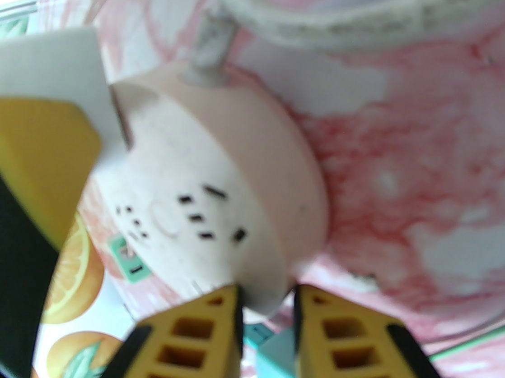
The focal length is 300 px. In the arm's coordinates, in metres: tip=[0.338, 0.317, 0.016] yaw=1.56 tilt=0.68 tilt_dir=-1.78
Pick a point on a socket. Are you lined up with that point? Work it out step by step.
Socket: at (217, 167)
Spot straight below the gripper: (277, 302)
Error right in the image ≈ -0.011 m
Error up in the image ≈ 0.049 m
Image right, in the arm's axes = (cos(yaw), sin(yaw)) = (cos(1.56), sin(1.56)) = (0.011, 1.000)
Image up, in the arm's axes = (-sin(yaw), cos(yaw)) = (-1.000, 0.011)
Move = error right * image right + error up * image up = -0.011 * (0.011, 1.000) + 0.049 * (-1.000, 0.011) = (-0.049, -0.010) m
New position = tip + move = (0.338, 0.317) + (-0.049, -0.010) = (0.289, 0.307) m
Distance to move = sqrt((-0.049)^2 + (-0.010)^2) = 0.050 m
Lined up (within 0.02 m)? 0.050 >= 0.02, so no
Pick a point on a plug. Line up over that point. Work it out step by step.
Plug: at (265, 156)
Spot straight below the gripper: (277, 302)
Error right in the image ≈ -0.004 m
Error up in the image ≈ 0.050 m
Image right, in the arm's axes = (cos(yaw), sin(yaw)) = (cos(1.56), sin(1.56)) = (0.011, 1.000)
Image up, in the arm's axes = (-sin(yaw), cos(yaw)) = (-1.000, 0.011)
Move = error right * image right + error up * image up = -0.004 * (0.011, 1.000) + 0.050 * (-1.000, 0.011) = (-0.050, -0.003) m
New position = tip + move = (0.338, 0.317) + (-0.050, -0.003) = (0.288, 0.314) m
Distance to move = sqrt((-0.050)^2 + (-0.003)^2) = 0.050 m
Lined up to begin with (within 0.02 m)? 0.050 >= 0.02, so no
